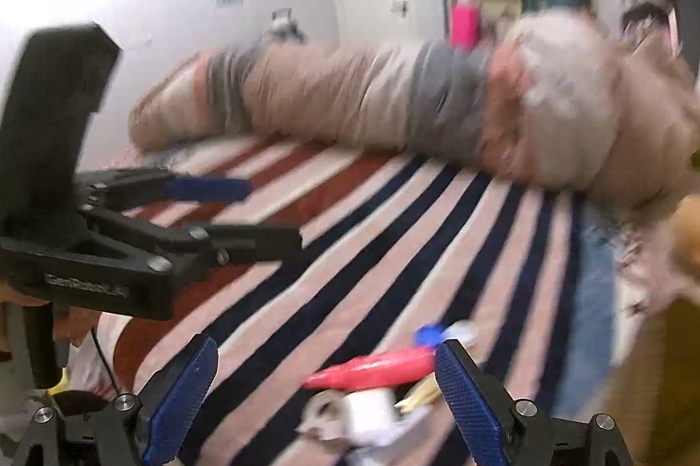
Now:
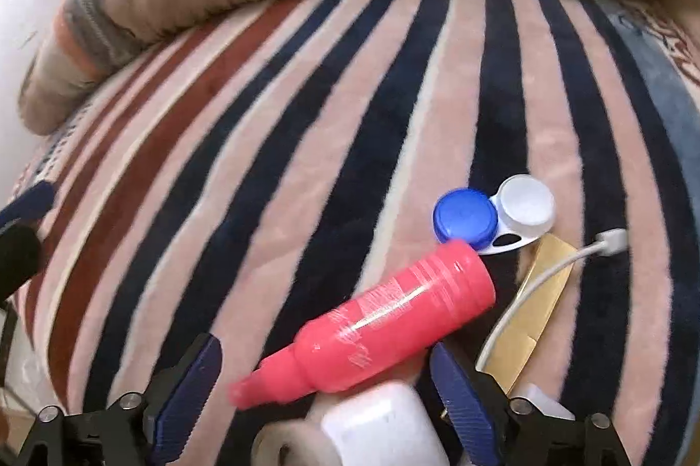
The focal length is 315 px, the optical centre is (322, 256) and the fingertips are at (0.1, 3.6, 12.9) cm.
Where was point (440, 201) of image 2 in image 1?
[420, 329]
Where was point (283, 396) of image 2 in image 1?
[334, 385]
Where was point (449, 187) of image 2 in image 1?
[427, 323]
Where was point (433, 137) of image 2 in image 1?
[429, 296]
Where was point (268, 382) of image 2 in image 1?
[329, 373]
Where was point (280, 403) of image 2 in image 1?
[329, 386]
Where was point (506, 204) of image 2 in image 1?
[451, 332]
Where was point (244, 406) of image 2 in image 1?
[308, 386]
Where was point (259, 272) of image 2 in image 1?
[327, 332]
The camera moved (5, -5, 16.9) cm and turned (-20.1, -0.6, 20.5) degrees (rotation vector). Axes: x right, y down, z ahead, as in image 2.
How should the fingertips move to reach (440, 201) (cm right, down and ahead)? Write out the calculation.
In image 1: (420, 329)
Lens distortion: too large to triangulate
Depth ≈ 13.4 cm
Right of the camera ≈ 5.3 cm
Down from the camera ≈ -2.5 cm
From the fingertips = (right, down, depth) - fingertips = (5.3, -2.5, 13.4) - (0.1, 3.6, 12.9) = (5.2, -6.1, 0.5) cm
Would closing now pinch that exact spot? no
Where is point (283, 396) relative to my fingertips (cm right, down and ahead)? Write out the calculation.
In image 1: (334, 385)
Lens distortion: small
Corrected for the turn = (334, 385) rotated by (20.1, 0.6, -20.5) degrees = (359, 258)
Disparity in y = 258 - 396 = -138 px
Pixels from centre = 258 - 256 = 2 px
Depth = (focal length * move down - pixels from centre * move ahead) / disparity = (315 * (-5) - 2 * 16.9) / (-138) = (-1575 - 33.8) / (-138) = -1608.8 / (-138) = 11.7 cm
Right of the camera ≈ -1.6 cm
Down from the camera ≈ 5.7 cm
From the fingertips = (right, down, depth) - fingertips = (-1.6, 5.7, 11.7) - (0.1, 3.6, 12.9) = (-1.7, 2.1, -1.2) cm
Would closing now pinch that exact spot? maybe
